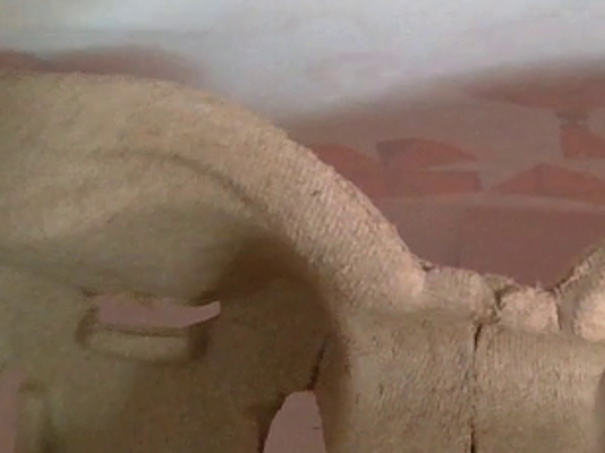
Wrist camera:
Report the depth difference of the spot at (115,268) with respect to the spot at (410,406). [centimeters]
It's 2.3 cm farther away.

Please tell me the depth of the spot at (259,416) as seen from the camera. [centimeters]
Close to 10.8 cm.

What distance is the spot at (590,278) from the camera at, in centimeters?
It's roughly 7.4 cm from the lens.

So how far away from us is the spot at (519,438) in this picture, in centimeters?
7.6 cm from the camera.

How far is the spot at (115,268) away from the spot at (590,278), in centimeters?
About 5.8 cm, straight-line.

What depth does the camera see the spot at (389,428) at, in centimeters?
Depth: 7.9 cm.

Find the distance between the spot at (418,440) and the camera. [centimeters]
It's roughly 7.8 cm from the lens.

